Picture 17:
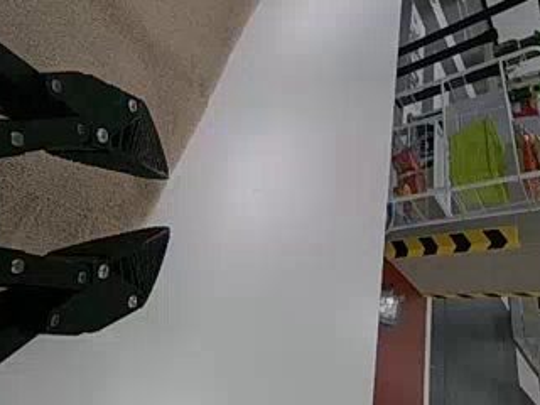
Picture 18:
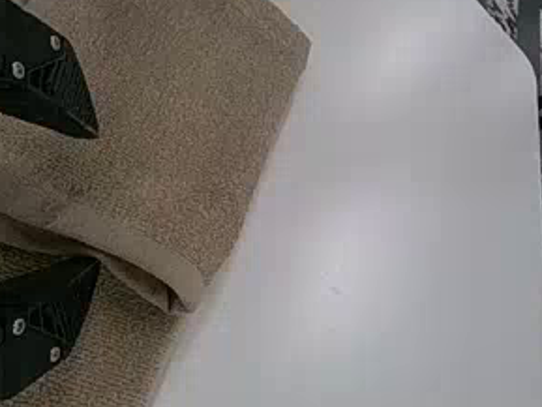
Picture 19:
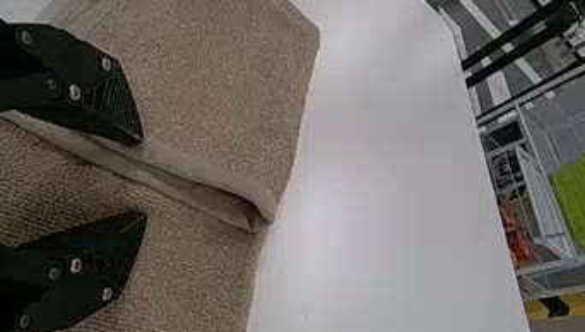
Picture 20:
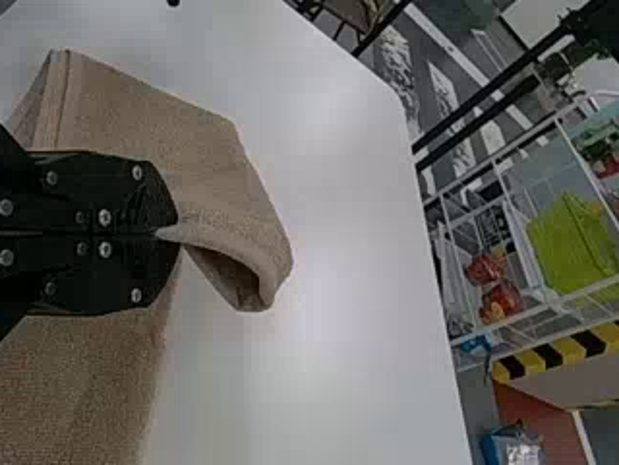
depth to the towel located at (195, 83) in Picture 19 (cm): 25.9
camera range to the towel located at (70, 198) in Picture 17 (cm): 24.2
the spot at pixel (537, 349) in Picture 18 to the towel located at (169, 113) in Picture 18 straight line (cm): 41.3
